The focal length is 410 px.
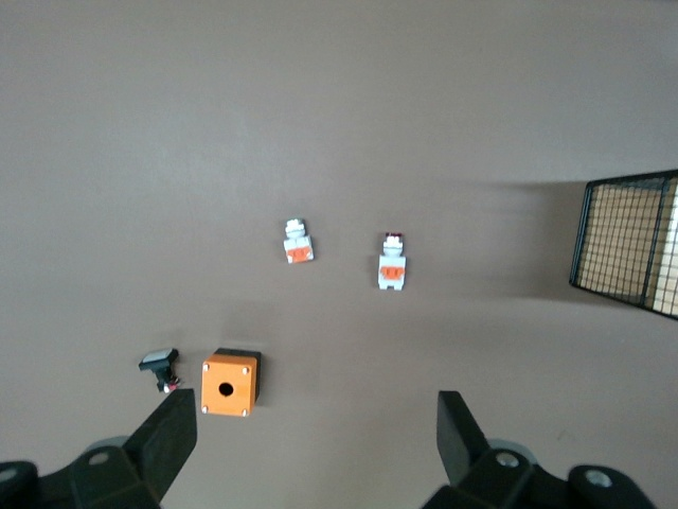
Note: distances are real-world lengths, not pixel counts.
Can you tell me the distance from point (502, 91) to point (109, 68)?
0.577 m

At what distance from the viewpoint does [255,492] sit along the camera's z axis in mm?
672

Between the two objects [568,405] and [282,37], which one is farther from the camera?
[568,405]

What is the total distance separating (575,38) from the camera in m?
0.577

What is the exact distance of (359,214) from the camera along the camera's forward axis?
616 millimetres

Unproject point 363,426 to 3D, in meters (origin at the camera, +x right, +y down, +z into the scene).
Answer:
(0.034, 0.268, 0.653)

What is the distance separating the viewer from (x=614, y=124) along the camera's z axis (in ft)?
1.931

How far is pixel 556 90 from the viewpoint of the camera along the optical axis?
586 mm

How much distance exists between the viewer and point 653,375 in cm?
62.8

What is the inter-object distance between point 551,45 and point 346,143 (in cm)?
32.2

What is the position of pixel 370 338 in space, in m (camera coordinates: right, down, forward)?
(0.043, 0.123, 0.637)

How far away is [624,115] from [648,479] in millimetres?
566

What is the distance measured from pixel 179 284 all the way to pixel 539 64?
2.053 ft

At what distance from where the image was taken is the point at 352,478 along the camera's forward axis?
66.4cm

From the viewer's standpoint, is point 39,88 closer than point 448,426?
No

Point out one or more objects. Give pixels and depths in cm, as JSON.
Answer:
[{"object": "red button", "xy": [226, 389], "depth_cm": 60.2}]

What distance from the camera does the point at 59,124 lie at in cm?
61.4

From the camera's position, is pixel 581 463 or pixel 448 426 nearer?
pixel 448 426
